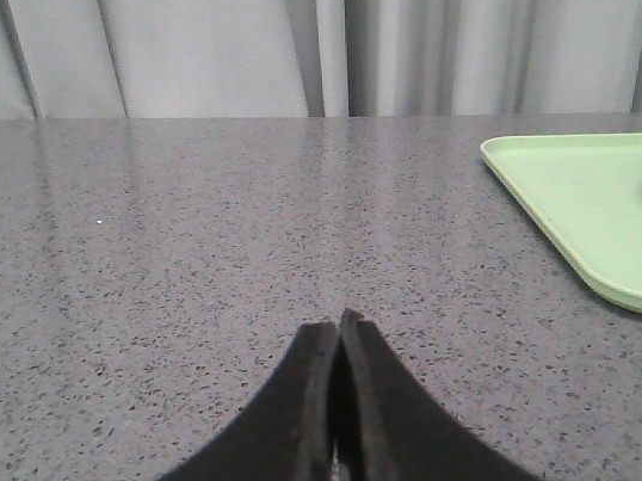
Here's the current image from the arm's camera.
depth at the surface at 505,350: 25.1 cm.
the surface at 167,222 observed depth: 38.3 cm.
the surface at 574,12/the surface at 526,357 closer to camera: The surface at 526,357.
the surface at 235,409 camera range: 22.3 cm.
